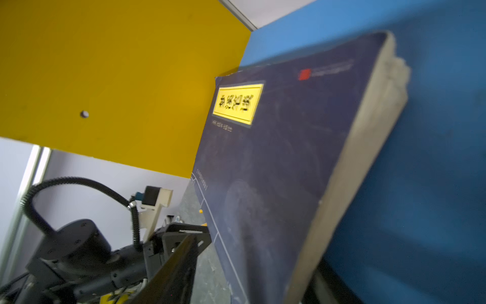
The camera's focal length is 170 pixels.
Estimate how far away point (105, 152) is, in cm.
17.4
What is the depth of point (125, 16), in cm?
16.1
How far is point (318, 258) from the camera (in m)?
0.069
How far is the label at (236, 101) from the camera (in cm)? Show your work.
Physical size: about 3.0 cm
Edge pixels: (232, 119), (241, 85)
Apparent size = sqrt((241 - 232)^2 + (119 - 85)^2) = 35 px
Distance from the camera = focal length * physical size / apparent size = 170 * 3.0 / 35 = 14.6 cm
